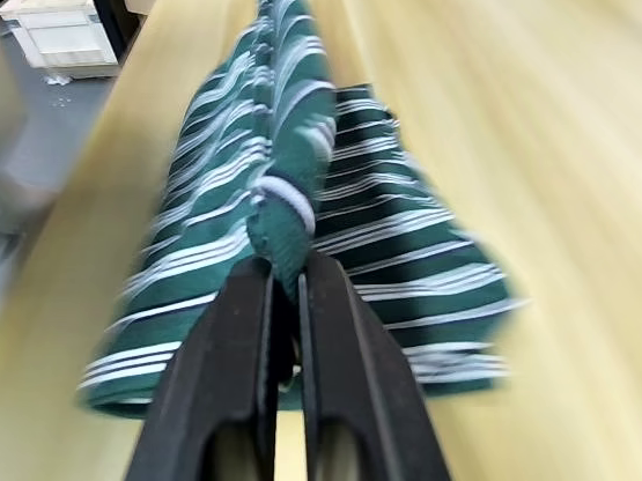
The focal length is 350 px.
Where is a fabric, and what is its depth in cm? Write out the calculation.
Location: (356, 200)
Opposite edges: (172, 164), (502, 279)
Apparent span = sqrt((502 - 172)**2 + (279 - 164)**2) = 349 px
True span ~ 21.4 cm
Depth = focal length * true span / apparent span = 350 * 21.4 / 349 = 21.5 cm
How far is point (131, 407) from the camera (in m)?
0.153
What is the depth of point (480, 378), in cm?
15.7
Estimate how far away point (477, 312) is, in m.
0.170
